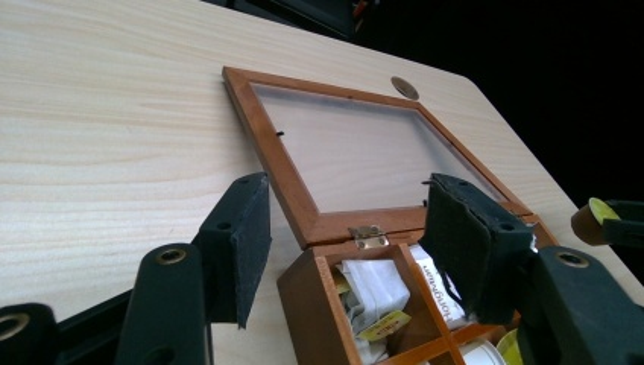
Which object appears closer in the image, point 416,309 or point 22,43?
point 416,309

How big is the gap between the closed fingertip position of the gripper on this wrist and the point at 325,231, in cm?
7.8

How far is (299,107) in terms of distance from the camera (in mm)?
328

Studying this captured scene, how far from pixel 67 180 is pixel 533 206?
50.9 cm

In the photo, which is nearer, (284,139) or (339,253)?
(339,253)

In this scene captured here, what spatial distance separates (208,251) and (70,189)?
0.162m

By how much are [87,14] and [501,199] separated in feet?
1.336

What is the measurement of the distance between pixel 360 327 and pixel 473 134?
0.413m

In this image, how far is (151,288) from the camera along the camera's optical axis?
5.8cm

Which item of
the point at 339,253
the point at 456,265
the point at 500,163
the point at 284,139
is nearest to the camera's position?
the point at 456,265

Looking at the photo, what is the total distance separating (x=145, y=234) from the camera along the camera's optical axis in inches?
7.41

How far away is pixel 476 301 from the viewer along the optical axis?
7.9 centimetres

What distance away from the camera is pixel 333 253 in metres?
0.179

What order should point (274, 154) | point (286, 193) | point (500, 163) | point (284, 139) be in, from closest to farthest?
point (286, 193) < point (274, 154) < point (284, 139) < point (500, 163)

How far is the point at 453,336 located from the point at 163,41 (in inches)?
12.75

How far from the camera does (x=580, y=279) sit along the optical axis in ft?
0.200

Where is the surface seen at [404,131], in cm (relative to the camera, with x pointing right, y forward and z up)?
(10.1, 40.3, 6.3)

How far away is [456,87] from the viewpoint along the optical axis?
0.589 metres

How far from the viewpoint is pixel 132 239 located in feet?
0.603

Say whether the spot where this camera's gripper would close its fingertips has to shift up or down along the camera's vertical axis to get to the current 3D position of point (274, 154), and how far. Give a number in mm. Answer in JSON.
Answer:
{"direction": "up", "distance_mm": 27}

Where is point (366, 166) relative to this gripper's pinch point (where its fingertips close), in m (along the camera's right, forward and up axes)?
(0.034, 0.212, 0.023)

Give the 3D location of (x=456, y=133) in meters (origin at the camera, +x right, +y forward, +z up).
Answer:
(0.193, 0.474, 0.072)

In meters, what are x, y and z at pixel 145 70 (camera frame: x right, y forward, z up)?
(-0.143, 0.264, 0.090)

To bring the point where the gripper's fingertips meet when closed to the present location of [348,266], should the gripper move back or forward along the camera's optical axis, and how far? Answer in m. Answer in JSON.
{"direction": "forward", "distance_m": 0.071}

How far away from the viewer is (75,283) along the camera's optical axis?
0.524 feet

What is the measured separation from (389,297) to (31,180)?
0.206 meters

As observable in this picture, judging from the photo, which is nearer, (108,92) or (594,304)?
(594,304)
